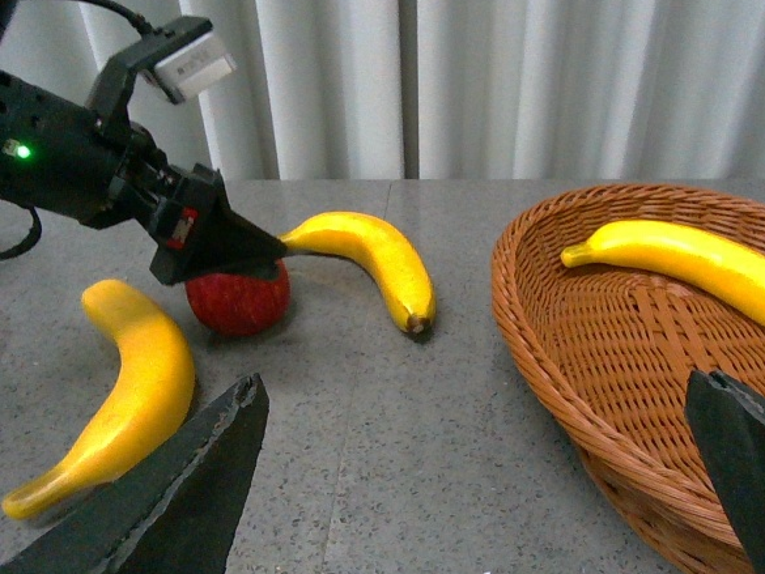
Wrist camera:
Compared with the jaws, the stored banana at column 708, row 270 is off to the right.
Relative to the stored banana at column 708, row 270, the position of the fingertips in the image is lower.
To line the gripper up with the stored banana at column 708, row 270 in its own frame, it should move 0.199m right and 0.117m down.
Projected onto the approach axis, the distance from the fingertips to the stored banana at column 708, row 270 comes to 0.247m.
